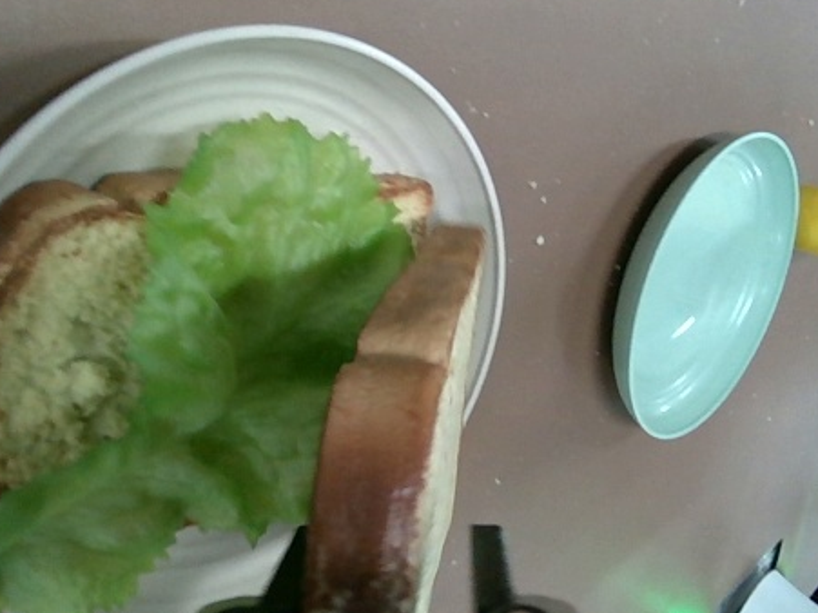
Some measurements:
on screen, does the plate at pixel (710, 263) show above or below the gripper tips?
Above

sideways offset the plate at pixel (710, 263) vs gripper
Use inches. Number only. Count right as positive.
+7

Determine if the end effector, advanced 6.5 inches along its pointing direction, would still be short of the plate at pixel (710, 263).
Yes

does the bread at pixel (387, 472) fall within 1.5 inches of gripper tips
No

